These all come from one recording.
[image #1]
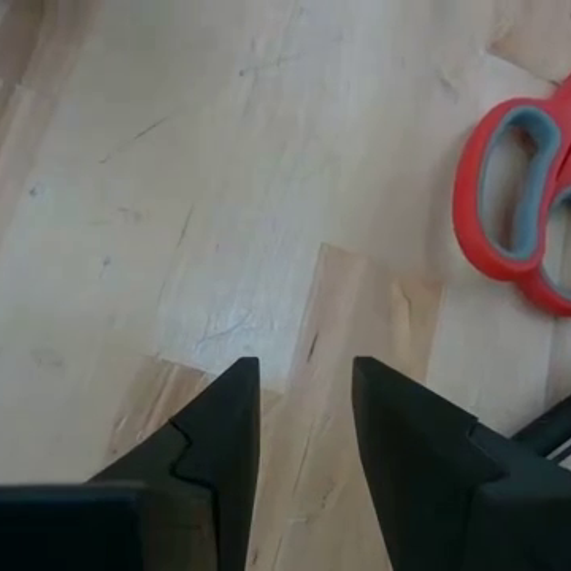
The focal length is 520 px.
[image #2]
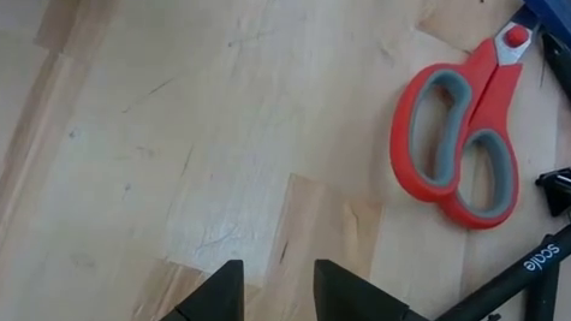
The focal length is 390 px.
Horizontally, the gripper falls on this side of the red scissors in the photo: left
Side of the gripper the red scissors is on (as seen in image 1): right
